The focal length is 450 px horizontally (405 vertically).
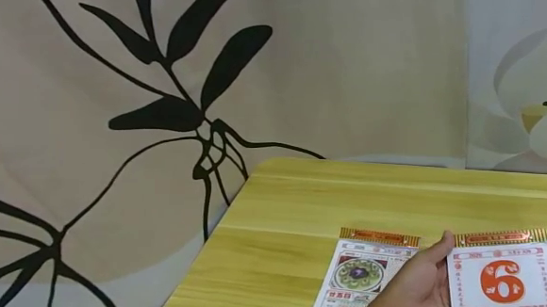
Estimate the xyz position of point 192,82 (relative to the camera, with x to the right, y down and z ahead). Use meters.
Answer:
(-0.113, -0.116, 0.716)

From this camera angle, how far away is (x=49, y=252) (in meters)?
0.524

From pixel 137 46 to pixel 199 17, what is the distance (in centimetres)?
10.5

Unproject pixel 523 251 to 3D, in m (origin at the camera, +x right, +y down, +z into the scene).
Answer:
(0.288, 0.131, 0.480)

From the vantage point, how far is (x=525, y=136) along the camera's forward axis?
0.668 m

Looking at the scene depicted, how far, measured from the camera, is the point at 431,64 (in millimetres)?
630

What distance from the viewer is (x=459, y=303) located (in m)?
0.478

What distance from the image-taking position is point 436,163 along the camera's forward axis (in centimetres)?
78.3

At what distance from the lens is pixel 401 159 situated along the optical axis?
2.624 ft

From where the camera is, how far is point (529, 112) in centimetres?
63.5

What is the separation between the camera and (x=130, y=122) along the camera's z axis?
0.611m

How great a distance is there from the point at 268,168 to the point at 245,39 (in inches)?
10.99

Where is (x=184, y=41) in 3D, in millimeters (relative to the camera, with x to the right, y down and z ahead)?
(-117, -172, 678)

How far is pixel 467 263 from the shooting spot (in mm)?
496
